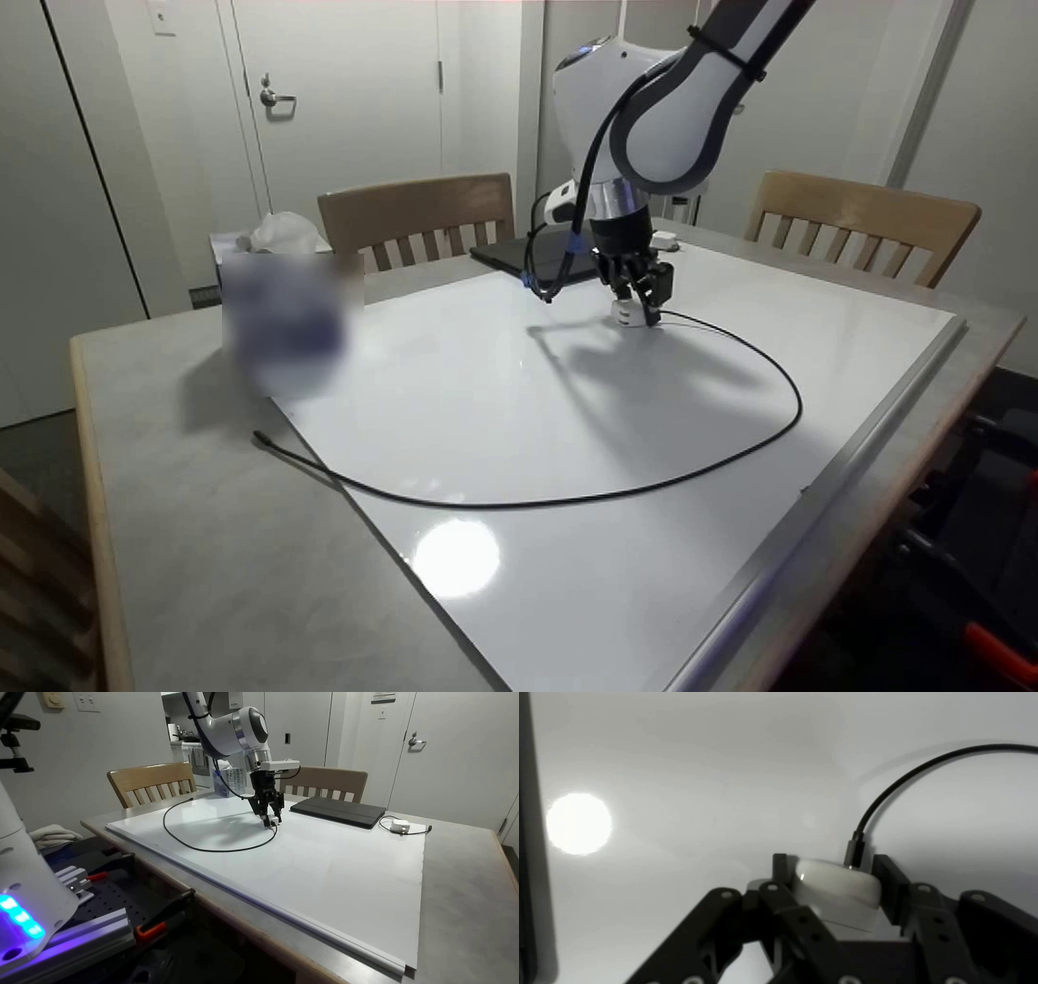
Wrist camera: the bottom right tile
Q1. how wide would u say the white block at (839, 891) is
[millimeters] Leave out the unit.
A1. 29

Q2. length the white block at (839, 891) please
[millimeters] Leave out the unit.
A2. 44

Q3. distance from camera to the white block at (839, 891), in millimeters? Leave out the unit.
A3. 149

